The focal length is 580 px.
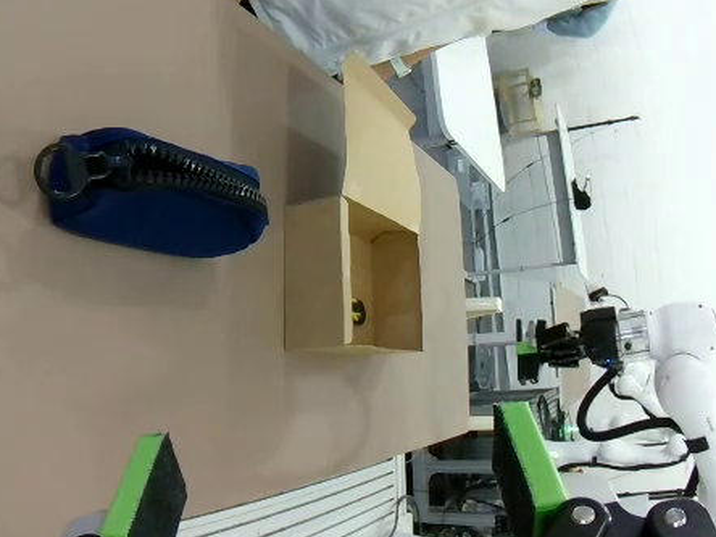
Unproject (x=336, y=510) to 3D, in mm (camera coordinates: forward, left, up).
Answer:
(1005, 36, -442)

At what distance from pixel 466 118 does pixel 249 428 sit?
3.715 ft

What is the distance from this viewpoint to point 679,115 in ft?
13.094

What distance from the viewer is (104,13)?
48.7 cm

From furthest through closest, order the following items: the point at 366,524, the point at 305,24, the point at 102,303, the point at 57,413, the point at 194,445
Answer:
1. the point at 366,524
2. the point at 305,24
3. the point at 194,445
4. the point at 102,303
5. the point at 57,413

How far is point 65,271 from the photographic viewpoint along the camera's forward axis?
43.7 cm

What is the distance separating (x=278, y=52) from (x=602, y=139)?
4141 millimetres

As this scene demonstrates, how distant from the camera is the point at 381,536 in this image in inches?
45.06

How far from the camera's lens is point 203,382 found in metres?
0.571

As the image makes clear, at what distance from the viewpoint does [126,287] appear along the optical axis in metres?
0.495

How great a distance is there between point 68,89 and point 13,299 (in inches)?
7.50

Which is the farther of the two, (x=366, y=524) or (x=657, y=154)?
(x=657, y=154)

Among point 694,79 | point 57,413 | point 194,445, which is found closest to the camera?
point 57,413

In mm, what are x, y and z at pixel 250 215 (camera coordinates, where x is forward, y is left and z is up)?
(528, 98, 49)

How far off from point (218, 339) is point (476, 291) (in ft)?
12.085

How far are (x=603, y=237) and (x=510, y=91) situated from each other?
1.353m

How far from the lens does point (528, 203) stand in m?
4.073

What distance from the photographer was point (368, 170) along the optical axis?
75.3 centimetres

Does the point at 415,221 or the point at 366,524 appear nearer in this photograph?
the point at 415,221

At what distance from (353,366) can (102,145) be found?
535 millimetres

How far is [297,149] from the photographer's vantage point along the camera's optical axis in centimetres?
76.9

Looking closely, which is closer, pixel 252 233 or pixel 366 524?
pixel 252 233

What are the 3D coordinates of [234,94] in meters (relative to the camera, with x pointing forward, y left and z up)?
(0.662, 0.145, 0.207)
